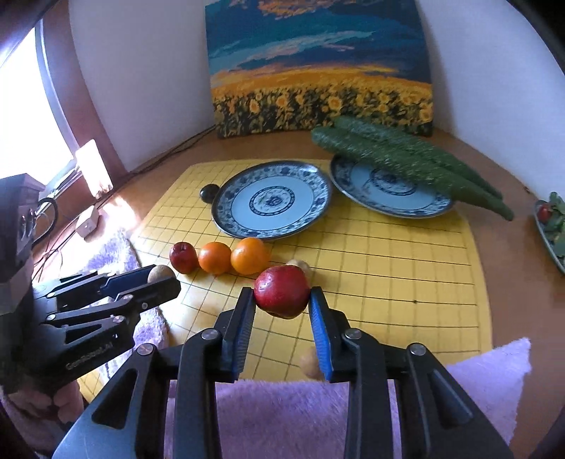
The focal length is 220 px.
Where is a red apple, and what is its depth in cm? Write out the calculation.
Pixel: (281, 289)
Endpoints: (254, 292), (309, 292)
Size in the image = 309 − 254 = 55 px
Real size ≈ 2.9 cm
Depth = focal length × real size / size in the image = 220 × 2.9 / 55 = 11.6 cm
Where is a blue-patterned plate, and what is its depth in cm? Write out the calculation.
Pixel: (273, 200)
Endpoints: (211, 212), (331, 188)
Size in the image = √((331 − 211)² + (212 − 188)²) = 122 px
Real size ≈ 14.5 cm
Depth = focal length × real size / size in the image = 220 × 14.5 / 122 = 26.1 cm
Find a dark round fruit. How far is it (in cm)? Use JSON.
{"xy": [208, 191], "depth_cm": 27.2}
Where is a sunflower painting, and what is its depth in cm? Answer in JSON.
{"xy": [291, 64], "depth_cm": 34.3}
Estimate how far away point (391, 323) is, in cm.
14.9
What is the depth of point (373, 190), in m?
0.246
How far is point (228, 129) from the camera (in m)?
0.447
